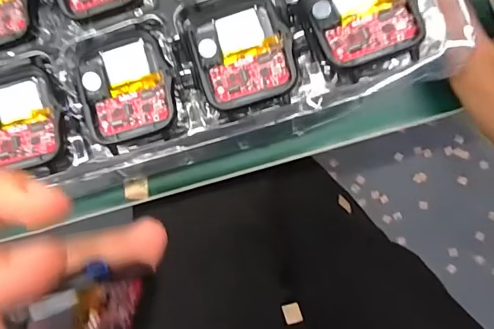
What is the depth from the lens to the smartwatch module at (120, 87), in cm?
17.9
